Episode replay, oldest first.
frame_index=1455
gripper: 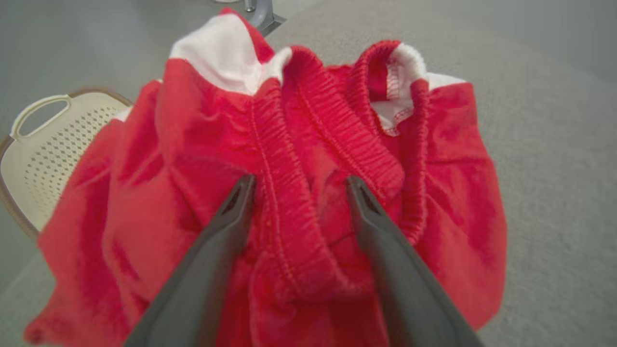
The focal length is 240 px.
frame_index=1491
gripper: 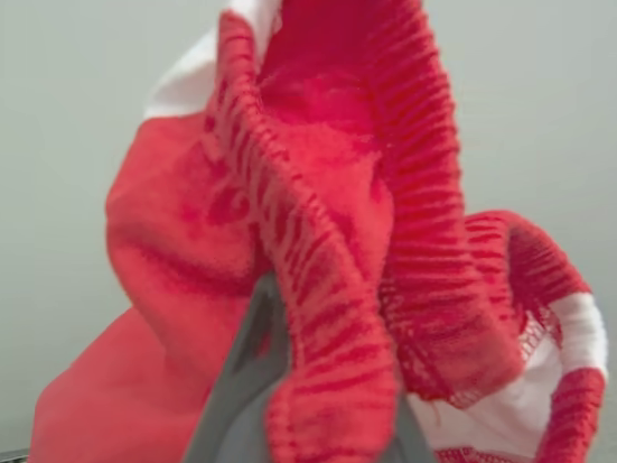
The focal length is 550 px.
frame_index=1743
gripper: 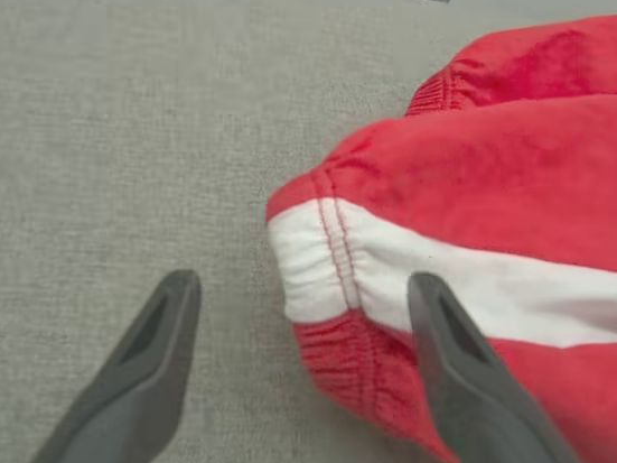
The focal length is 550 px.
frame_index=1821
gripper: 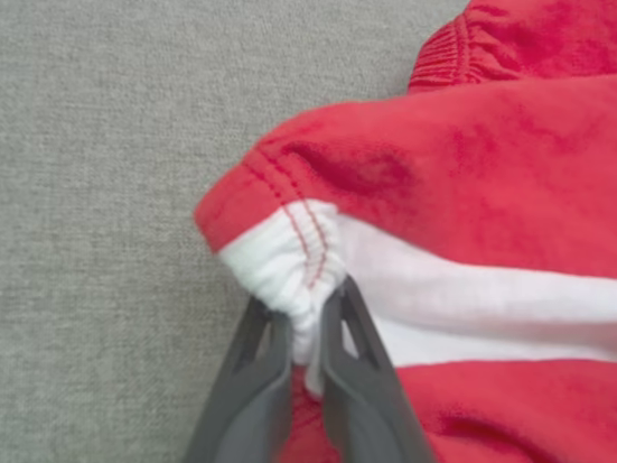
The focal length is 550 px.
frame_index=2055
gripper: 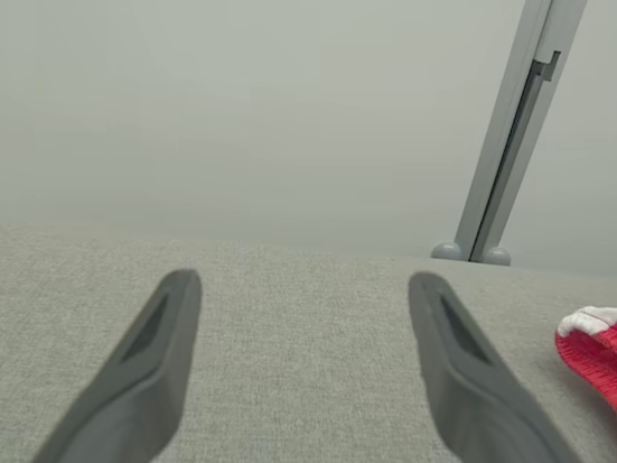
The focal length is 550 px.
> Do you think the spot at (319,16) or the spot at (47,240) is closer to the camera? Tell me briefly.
The spot at (47,240), by the look of it.
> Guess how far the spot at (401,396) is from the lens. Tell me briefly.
Somewhere near 28.3 cm.
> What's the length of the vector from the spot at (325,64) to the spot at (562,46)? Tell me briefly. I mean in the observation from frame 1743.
Around 11.1 cm, point to point.
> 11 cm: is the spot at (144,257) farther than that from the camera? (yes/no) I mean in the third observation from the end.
Yes.
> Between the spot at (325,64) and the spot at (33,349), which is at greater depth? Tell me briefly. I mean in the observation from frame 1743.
The spot at (325,64), it's more distant.
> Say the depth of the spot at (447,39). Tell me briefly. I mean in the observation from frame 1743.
Roughly 33.7 cm.
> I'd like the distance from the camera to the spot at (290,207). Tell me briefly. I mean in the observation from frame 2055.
72.9 cm from the camera.
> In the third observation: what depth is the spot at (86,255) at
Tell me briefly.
17.5 cm from the camera.
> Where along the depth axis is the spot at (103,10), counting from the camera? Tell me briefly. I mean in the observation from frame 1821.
It's roughly 19.7 cm from the lens.
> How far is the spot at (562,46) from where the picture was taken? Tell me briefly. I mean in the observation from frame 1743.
23.0 cm or so.
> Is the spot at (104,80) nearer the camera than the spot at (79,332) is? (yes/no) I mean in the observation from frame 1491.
Yes.
